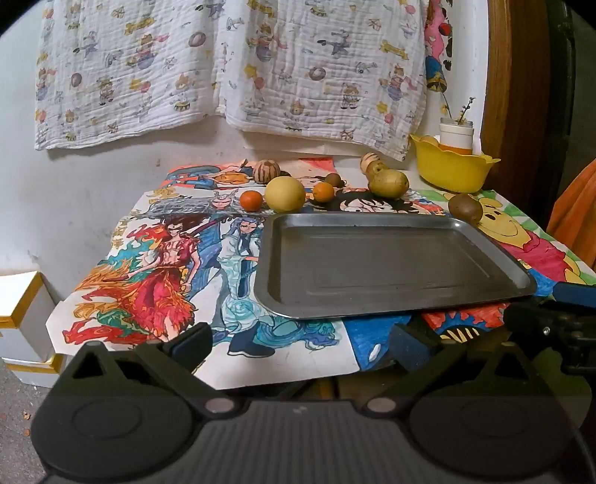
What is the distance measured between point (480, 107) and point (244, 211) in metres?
0.670

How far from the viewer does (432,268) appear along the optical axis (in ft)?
0.948

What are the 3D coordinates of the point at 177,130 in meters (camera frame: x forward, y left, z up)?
(0.521, 0.274, 0.283)

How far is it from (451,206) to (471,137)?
0.742 feet

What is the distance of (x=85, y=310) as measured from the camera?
18.0 centimetres

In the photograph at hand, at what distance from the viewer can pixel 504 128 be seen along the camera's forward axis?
0.483m

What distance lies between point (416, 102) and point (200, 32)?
0.500 meters

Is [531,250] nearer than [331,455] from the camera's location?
No

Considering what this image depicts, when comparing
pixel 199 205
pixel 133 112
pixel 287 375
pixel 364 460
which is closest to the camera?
pixel 364 460

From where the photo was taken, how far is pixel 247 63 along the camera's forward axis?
1.367ft

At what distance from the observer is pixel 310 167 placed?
0.604 meters

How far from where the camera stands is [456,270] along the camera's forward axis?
286 mm

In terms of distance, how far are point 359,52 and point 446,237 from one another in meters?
0.443

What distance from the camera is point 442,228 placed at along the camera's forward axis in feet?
1.235

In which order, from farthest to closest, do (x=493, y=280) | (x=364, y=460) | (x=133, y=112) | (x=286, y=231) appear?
(x=133, y=112) → (x=286, y=231) → (x=493, y=280) → (x=364, y=460)

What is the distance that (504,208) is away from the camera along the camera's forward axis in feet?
1.585

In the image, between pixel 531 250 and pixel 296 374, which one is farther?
pixel 531 250

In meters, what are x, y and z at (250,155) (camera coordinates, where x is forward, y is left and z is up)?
(0.588, 0.115, 0.233)

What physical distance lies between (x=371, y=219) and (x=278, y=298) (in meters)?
0.201

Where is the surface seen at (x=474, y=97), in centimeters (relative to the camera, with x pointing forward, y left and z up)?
(55.1, -47.6, 44.2)

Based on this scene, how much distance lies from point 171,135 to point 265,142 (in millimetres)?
216

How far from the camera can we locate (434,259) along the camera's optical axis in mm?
304
